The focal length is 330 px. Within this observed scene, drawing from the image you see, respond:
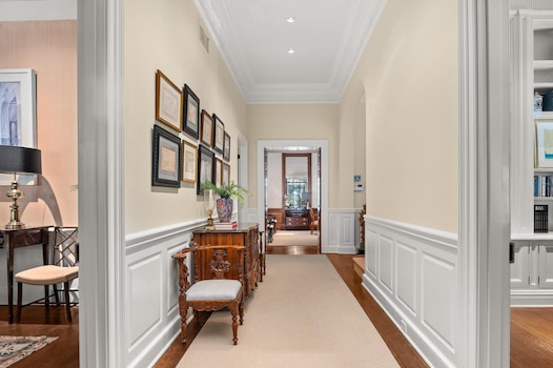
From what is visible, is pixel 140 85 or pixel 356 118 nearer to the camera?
pixel 140 85

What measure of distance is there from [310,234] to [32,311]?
8.31 metres

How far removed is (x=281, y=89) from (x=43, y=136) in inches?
172

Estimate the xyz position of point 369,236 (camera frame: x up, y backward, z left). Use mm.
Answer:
(-666, -4126, -1191)

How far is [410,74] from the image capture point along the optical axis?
8.93ft

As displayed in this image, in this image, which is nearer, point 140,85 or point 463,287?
point 463,287

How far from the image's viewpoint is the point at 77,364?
7.52ft

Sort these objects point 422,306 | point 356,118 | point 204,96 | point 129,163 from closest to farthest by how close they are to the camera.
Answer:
point 129,163, point 422,306, point 204,96, point 356,118

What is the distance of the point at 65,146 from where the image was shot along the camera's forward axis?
366 centimetres

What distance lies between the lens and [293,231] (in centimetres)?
1193

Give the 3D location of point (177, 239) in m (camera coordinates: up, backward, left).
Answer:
(-0.48, -2.88, 0.86)

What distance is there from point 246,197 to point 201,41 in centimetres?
381

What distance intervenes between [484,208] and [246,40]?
4.12 metres

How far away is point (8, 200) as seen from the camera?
12.1 ft

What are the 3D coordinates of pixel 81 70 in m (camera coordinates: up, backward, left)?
(0.61, -1.82, 1.05)

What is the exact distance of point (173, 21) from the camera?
2.83 m

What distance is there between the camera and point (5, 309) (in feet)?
11.6

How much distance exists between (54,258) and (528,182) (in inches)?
204

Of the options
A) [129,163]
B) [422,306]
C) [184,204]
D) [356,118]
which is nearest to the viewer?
[129,163]

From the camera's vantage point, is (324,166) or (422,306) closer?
(422,306)

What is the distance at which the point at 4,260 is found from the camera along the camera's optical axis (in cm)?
368

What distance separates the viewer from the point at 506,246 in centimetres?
171

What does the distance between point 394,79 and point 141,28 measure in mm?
2242
